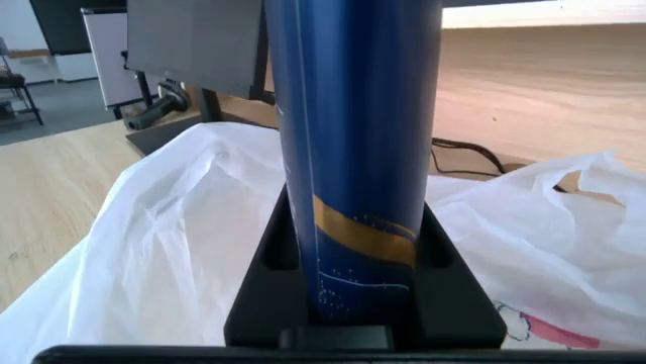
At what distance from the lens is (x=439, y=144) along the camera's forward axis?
477 mm

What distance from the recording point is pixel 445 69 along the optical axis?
1.438 feet
